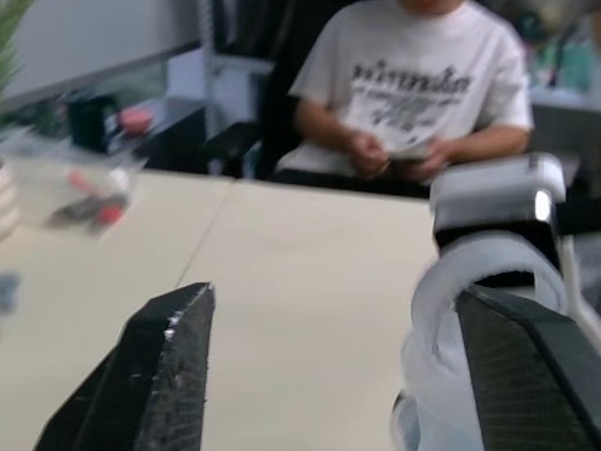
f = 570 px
1. Would you say pixel (x=182, y=269) is behind pixel (x=517, y=119), depth-wise, from the camera's view? Yes or no?
No.
2. the depth at pixel (x=487, y=144), in centimetres? Roughly is fine. Say it as you would aloud.
One hundred twenty-two centimetres.
3. So how far away from us is pixel (x=517, y=110) in this picture, in centimetres? Roughly is fine. Say it as you would aloud.
One hundred twenty-three centimetres.
